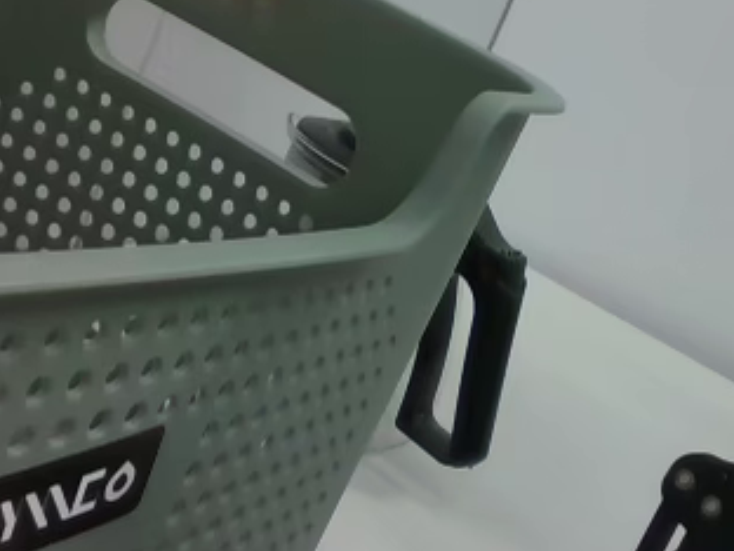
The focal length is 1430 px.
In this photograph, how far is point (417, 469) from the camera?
60.8 centimetres

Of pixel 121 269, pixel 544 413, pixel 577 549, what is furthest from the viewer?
pixel 544 413

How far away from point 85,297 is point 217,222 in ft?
0.745

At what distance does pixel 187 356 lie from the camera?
0.294m

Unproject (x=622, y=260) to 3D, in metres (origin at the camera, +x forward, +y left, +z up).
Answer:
(0.963, -0.173, 0.010)

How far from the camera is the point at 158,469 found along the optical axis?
0.307 meters

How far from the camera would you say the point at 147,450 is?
298 mm

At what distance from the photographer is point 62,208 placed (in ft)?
1.653

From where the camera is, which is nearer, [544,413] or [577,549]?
[577,549]

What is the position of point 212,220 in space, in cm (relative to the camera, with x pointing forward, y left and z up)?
(47.7, 5.1, 1.8)

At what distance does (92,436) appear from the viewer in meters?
0.279

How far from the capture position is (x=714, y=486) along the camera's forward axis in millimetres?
375

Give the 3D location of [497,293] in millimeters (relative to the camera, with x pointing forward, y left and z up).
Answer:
(555, -51, -7)

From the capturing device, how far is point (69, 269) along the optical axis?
9.51 inches

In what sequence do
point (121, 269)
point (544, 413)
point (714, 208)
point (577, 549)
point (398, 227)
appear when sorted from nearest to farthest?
point (121, 269) < point (398, 227) < point (577, 549) < point (544, 413) < point (714, 208)

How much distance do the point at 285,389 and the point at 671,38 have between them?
0.649 meters

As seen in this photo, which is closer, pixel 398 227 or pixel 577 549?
pixel 398 227

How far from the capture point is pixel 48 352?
9.99 inches

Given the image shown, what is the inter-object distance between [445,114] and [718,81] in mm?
536

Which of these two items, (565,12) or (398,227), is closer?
(398,227)

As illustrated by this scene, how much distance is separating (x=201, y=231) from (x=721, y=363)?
55.2 cm

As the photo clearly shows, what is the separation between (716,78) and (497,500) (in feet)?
1.361

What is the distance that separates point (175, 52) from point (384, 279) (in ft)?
1.537
